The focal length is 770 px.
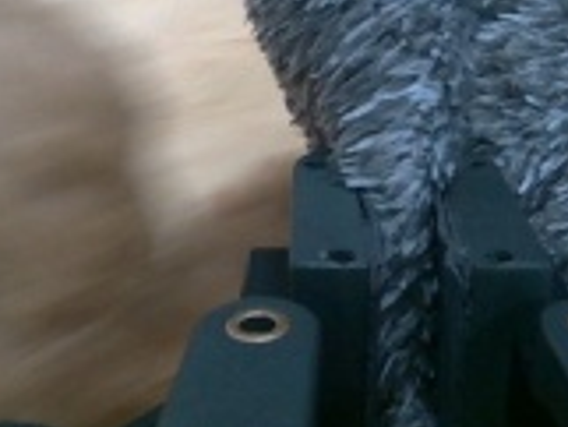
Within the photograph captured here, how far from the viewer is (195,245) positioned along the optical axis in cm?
24.7

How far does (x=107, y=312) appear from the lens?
0.230m

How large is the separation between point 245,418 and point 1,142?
22.7 centimetres

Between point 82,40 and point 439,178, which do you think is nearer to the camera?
point 439,178

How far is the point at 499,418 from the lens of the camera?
8.5 centimetres

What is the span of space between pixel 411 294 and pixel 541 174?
1.70 inches

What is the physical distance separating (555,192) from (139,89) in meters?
0.195

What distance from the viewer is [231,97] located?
0.948ft

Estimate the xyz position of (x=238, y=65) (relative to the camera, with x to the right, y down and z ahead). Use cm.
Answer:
(-1.7, -5.7, 30.0)

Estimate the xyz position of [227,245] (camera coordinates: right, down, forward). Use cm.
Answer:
(-1.8, 1.0, 24.8)

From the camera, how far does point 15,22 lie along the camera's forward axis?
0.304 meters

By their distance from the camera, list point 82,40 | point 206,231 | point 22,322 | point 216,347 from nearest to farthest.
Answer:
point 216,347, point 22,322, point 206,231, point 82,40

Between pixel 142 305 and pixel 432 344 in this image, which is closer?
pixel 432 344

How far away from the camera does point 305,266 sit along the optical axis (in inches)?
3.30

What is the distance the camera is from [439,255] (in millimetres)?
94

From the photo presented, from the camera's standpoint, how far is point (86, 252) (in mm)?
243

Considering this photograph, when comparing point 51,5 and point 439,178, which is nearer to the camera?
point 439,178

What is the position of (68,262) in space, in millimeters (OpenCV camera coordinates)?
(-66, 15, 240)

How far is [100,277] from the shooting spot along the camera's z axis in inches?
9.35

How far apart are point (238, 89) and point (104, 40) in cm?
5.7

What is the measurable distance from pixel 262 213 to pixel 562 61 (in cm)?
13.6

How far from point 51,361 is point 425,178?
0.154 m

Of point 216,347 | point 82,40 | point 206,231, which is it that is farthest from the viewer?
point 82,40
